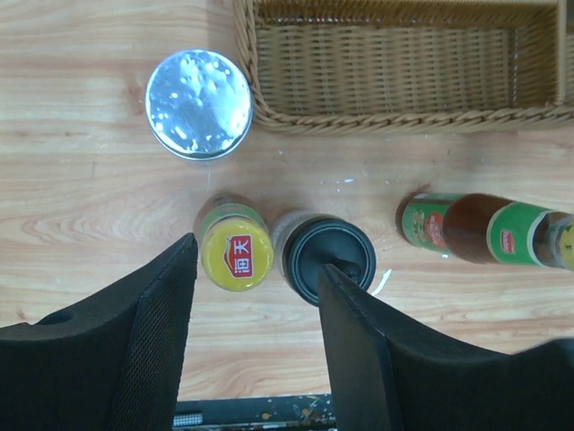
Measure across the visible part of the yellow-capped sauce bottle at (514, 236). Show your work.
Actual size ≈ 4.0 cm
Endpoints: (511, 264), (518, 202)
Size in the image = √((518 - 511)² + (264 - 202)²) = 62 px
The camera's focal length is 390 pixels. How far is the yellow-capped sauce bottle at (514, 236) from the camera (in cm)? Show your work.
Distance from the camera = focal length · actual size / size in the image = 390 · 4.0 / 62 = 25.2 cm
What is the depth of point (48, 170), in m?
0.341
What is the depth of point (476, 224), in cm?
26.4
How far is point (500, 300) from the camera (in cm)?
39.7
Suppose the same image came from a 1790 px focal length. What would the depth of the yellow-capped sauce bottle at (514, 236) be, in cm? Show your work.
Distance from the camera = focal length · actual size / size in the image = 1790 · 4.0 / 62 = 115.5 cm
